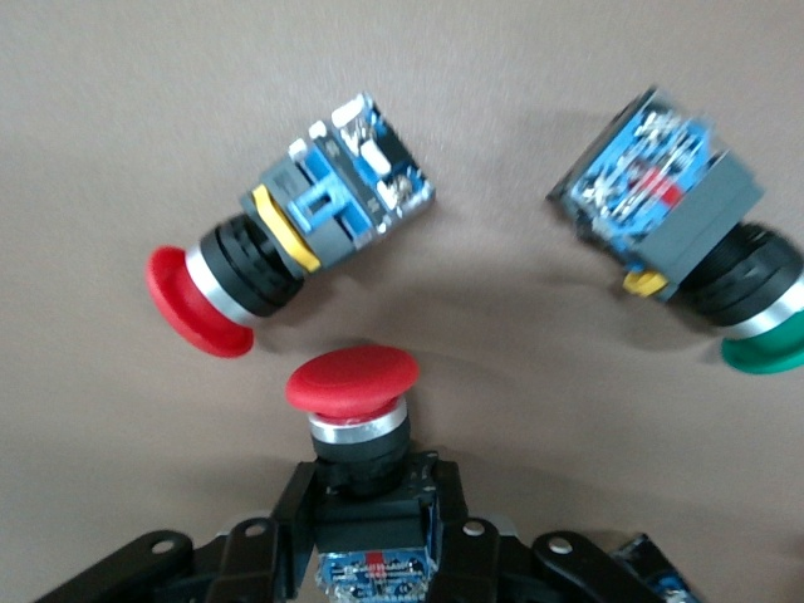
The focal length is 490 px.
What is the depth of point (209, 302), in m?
0.131
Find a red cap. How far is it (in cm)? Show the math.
Location: (182, 304)
Edge pixels: (150, 257), (236, 356)
Size in pixels = sqrt((236 - 150)**2 + (356 - 257)**2) = 131 px
Real size ~ 3.5 cm
Distance = focal length * real size / size in pixels = 490 * 3.5 / 131 = 13.1 cm
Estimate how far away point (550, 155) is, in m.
0.149
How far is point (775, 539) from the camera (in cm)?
16.9
